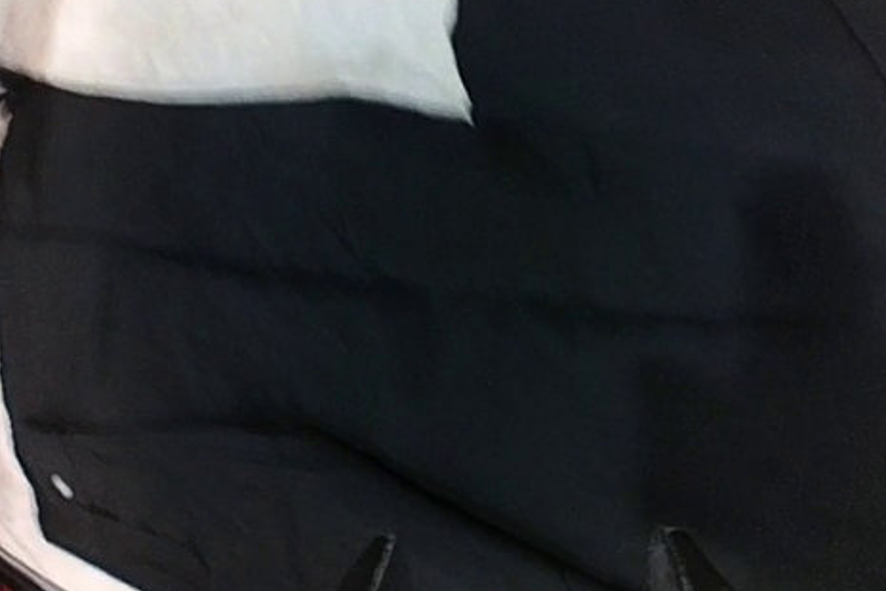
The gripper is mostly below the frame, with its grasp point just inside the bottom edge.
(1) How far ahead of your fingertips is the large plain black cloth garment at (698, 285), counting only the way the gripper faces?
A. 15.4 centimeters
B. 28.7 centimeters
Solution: A. 15.4 centimeters
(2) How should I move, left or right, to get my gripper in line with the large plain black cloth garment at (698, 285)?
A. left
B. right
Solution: B. right
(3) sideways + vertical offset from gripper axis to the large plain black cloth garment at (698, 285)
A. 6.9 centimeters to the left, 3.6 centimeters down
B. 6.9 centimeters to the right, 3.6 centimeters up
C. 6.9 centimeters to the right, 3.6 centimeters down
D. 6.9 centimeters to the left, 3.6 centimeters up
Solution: C. 6.9 centimeters to the right, 3.6 centimeters down
